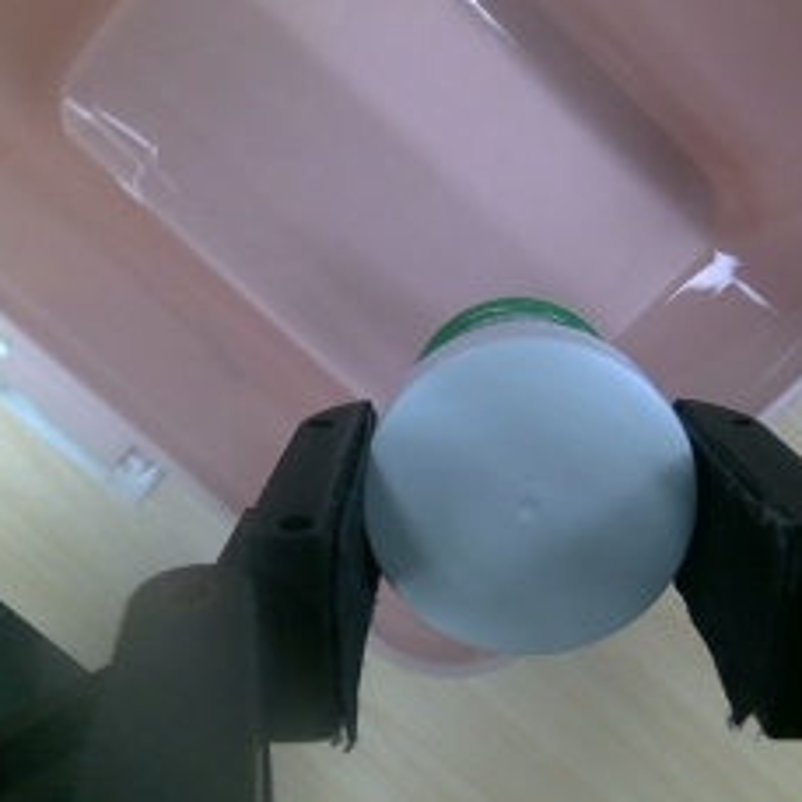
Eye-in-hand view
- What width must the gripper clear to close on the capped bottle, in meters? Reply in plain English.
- It's about 0.039 m across.
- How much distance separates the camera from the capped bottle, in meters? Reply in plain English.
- The capped bottle sits about 0.089 m away.
